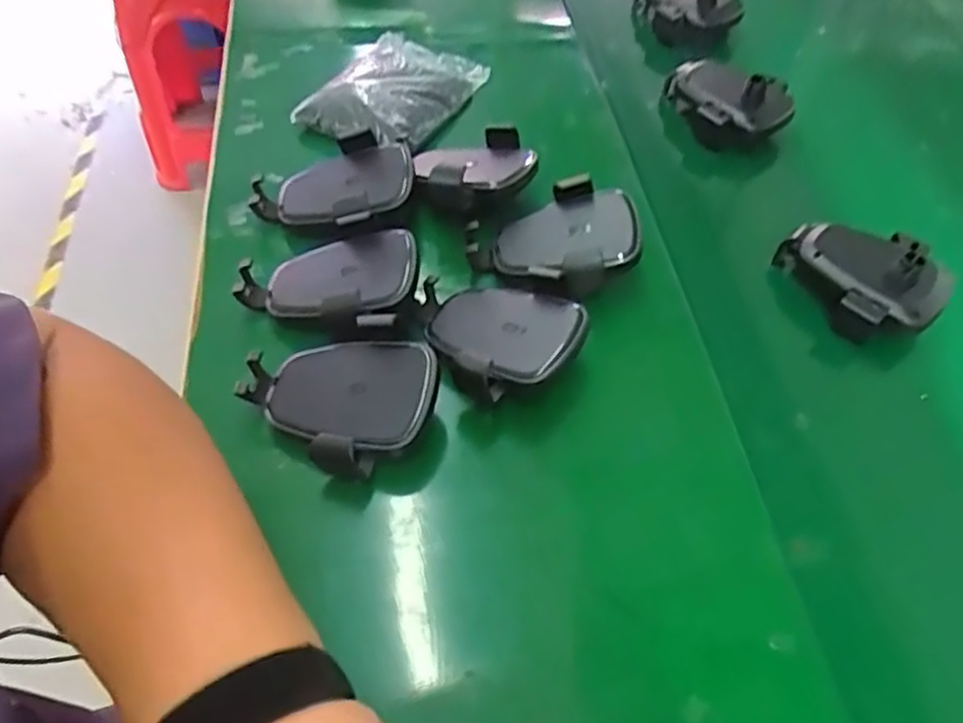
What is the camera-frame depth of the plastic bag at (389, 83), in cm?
62.0
